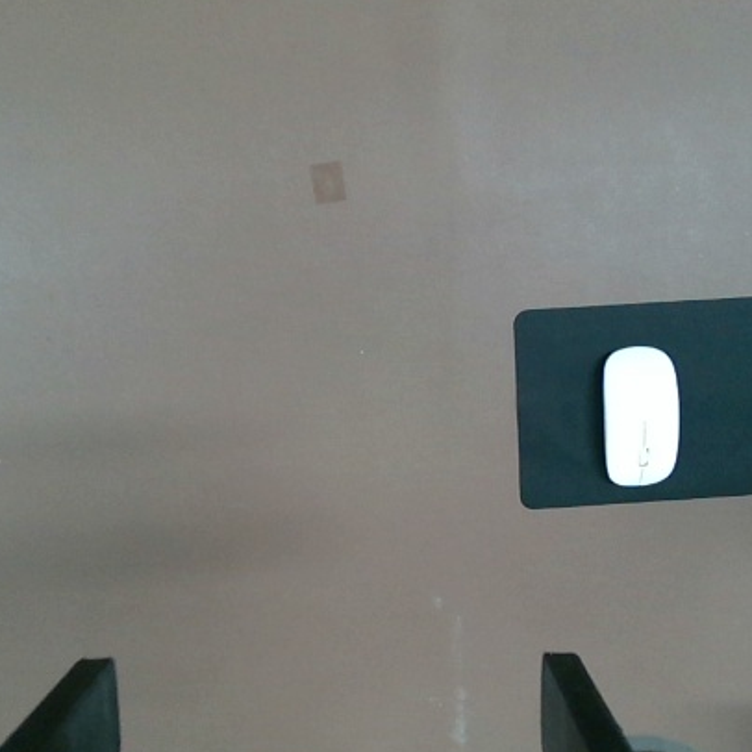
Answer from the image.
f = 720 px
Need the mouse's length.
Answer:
112 millimetres
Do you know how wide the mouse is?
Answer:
59 millimetres
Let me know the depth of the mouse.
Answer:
568 millimetres
